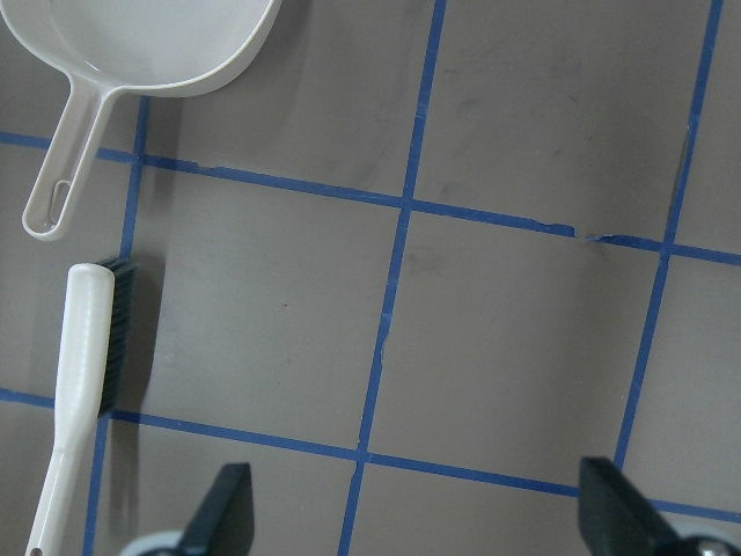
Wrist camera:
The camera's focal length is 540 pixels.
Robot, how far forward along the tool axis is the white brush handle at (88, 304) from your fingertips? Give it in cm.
28.1

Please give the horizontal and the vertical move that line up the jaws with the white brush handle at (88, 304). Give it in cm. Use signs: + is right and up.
-24.6, 1.1

